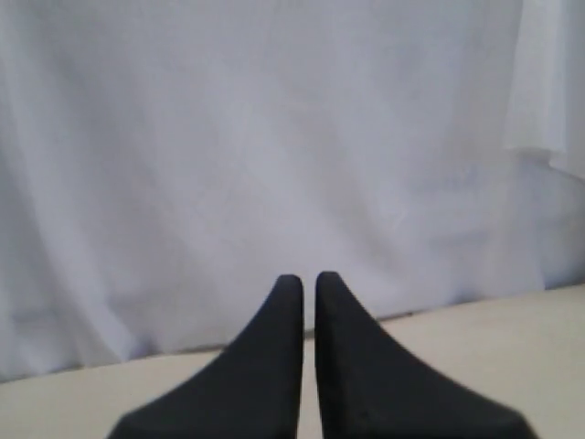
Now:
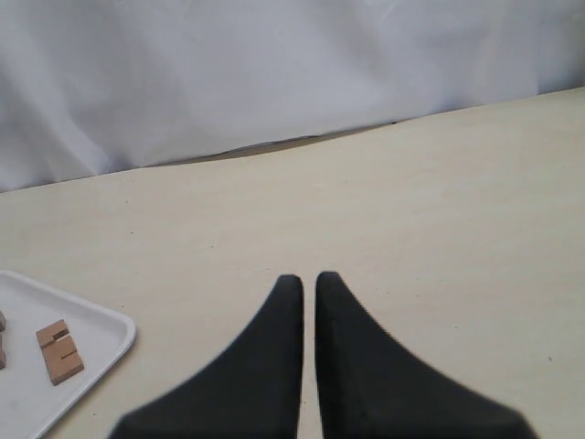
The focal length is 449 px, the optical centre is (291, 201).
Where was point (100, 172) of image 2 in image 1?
[127, 358]
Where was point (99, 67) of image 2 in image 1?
[139, 265]
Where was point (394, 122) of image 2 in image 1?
[410, 313]
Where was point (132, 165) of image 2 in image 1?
[159, 351]
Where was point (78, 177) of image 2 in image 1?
[105, 361]
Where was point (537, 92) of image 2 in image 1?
[544, 288]
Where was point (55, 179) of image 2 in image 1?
[83, 364]
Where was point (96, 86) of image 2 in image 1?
[134, 280]
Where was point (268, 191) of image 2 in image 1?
hidden
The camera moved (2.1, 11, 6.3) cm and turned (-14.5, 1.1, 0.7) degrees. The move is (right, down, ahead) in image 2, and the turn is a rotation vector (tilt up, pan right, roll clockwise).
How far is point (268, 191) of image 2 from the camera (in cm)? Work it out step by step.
Match in image 1: hidden, so can't triangulate
Depth by eye: about 58.8 cm
